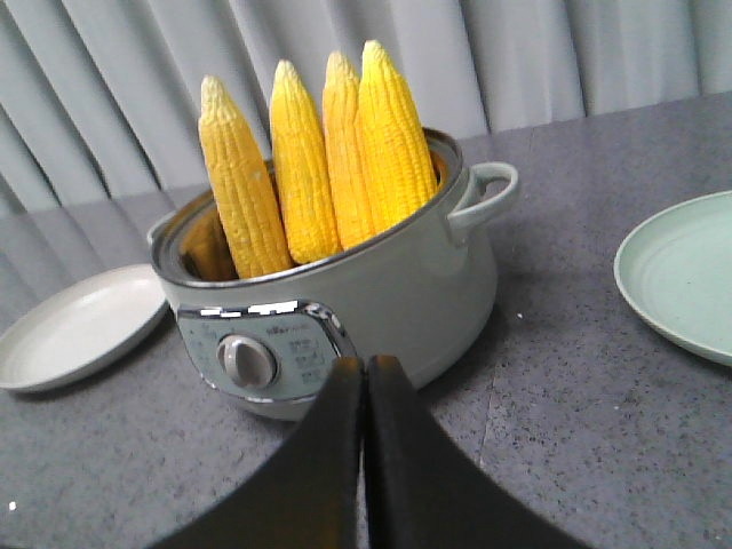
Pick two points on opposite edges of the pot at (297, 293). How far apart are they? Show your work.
Real size ≈ 21.9 cm
Edge pixels: (178, 327), (489, 240)
Size in the image = sqrt((489 - 178)^2 + (327 - 240)^2) = 323 px
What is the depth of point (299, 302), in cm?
32.6
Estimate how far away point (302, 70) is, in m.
0.829
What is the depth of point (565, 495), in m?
0.308
